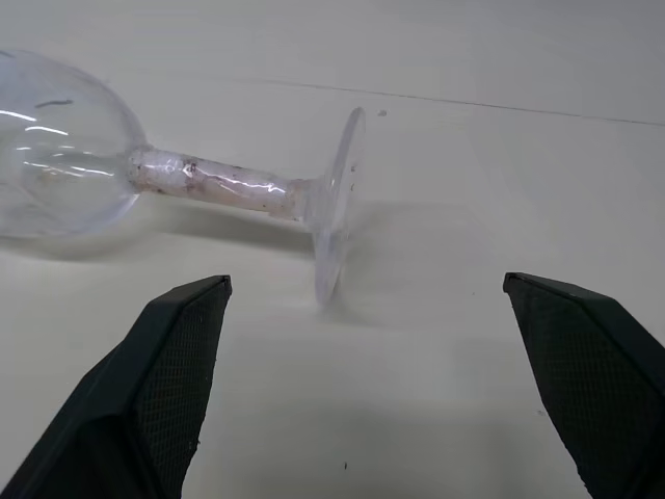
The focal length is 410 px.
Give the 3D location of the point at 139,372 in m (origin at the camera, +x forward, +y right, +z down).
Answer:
(0.060, -0.027, 0.018)

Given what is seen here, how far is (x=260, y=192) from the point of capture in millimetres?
145

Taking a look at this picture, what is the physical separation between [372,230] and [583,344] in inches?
4.23

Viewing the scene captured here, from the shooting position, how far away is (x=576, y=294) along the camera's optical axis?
0.078 metres

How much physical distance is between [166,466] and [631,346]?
77 mm

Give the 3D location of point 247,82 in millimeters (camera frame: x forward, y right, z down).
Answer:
(238, -45, -101)

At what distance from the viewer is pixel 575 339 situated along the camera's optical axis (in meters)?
0.075

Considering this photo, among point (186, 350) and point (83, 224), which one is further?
point (83, 224)

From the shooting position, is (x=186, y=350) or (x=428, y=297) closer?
(x=186, y=350)

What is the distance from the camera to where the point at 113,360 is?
0.063m

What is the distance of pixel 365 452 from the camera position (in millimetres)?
113

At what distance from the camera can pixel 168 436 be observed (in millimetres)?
65

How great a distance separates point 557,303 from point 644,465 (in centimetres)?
3.0

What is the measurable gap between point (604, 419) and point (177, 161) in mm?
141

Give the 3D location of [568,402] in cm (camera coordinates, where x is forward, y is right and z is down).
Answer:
(7.7, 4.7, 2.8)

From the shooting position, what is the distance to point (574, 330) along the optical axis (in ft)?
0.247

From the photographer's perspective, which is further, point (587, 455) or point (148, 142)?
point (148, 142)

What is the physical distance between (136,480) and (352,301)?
0.332 feet

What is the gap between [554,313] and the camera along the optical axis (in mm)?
82

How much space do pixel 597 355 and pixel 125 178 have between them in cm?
15.3

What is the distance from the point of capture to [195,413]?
0.076 m
